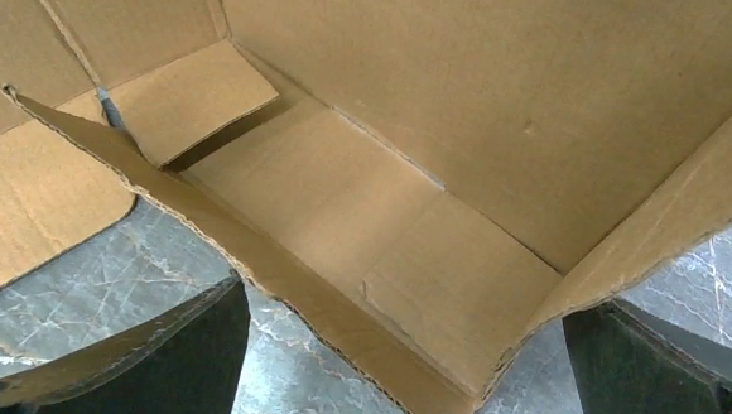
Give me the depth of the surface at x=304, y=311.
16.9 cm.
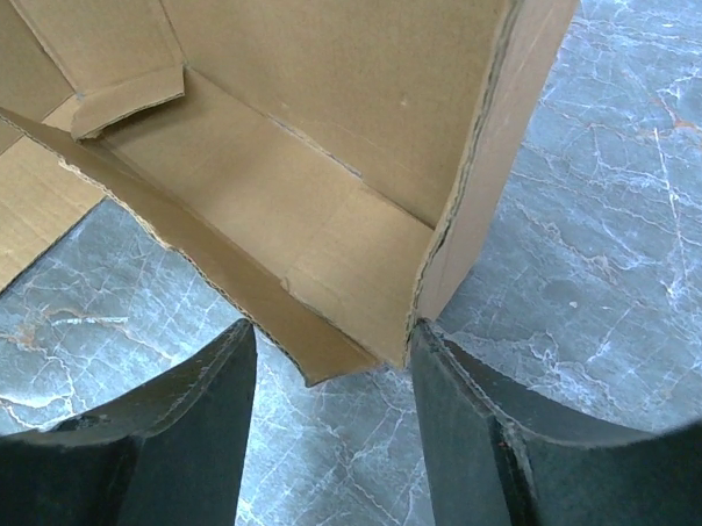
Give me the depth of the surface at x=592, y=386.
18.7 cm.
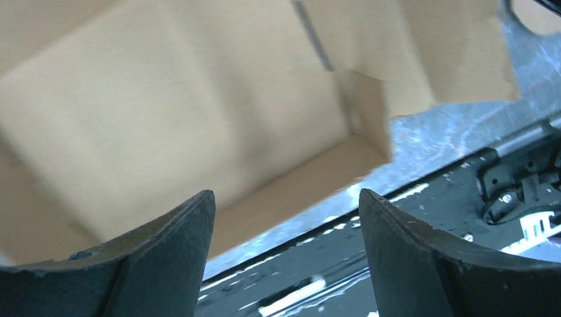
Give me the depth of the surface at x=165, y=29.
23.0 cm.
